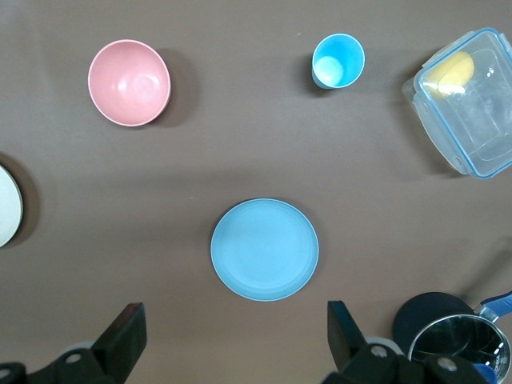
Distance from the fingertips to the blue plate near (265, 249): 0.44 m.
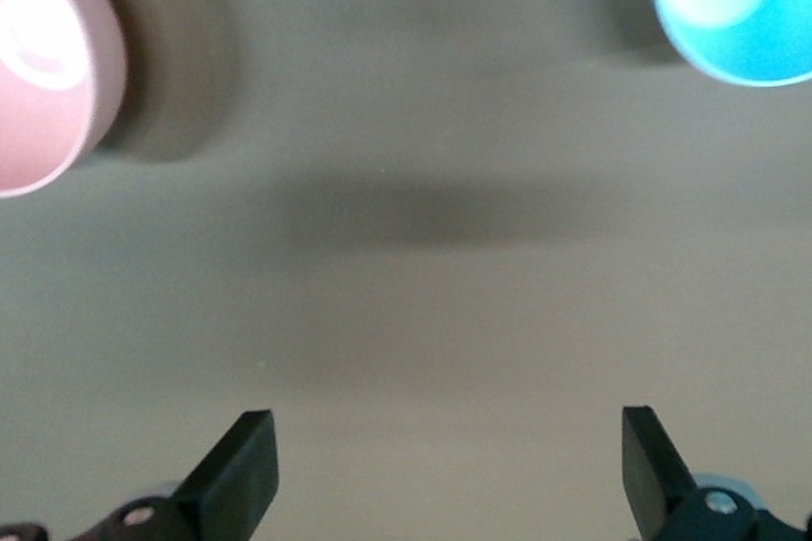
Distance from the fingertips to the pink bowl near (38, 47): 0.30 m.
